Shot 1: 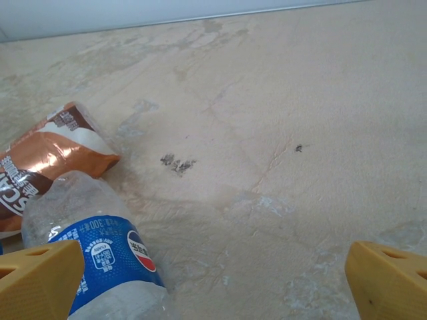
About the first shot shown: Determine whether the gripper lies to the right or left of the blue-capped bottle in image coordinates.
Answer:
Right
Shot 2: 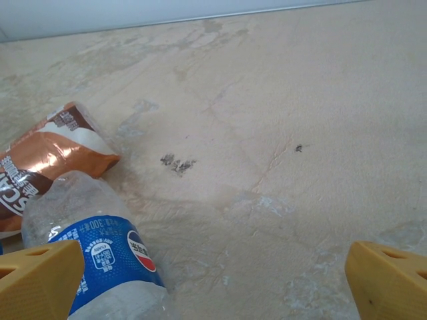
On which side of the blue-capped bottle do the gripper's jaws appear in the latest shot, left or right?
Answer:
Right
